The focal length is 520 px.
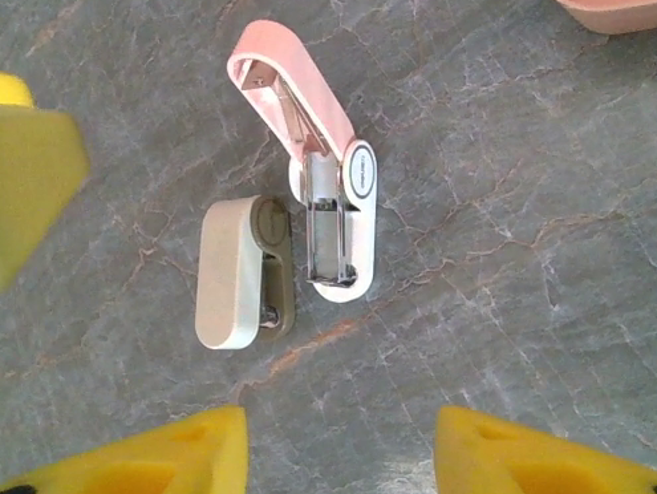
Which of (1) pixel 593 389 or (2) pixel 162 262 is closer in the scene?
(1) pixel 593 389

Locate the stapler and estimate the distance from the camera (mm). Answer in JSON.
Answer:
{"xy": [332, 207], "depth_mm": 206}

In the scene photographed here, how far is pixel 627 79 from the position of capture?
0.546 ft

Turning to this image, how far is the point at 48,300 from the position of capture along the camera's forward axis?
0.340 meters

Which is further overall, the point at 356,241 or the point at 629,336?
the point at 356,241

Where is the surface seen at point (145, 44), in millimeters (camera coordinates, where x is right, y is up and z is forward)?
(-100, 111, 282)

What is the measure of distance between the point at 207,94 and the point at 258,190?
0.192 feet

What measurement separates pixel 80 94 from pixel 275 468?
24.2cm

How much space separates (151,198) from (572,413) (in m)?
0.227

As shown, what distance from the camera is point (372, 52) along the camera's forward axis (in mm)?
213

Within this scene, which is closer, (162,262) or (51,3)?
(162,262)

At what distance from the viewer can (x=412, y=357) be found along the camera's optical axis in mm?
211

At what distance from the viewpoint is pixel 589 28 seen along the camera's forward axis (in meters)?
0.162

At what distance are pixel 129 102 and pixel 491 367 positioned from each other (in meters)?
0.235

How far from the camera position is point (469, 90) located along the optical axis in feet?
0.634

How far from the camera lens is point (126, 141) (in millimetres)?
294

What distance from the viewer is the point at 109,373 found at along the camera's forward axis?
31.1cm

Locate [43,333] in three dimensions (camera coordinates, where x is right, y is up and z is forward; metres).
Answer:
(-0.188, -0.057, 0.345)
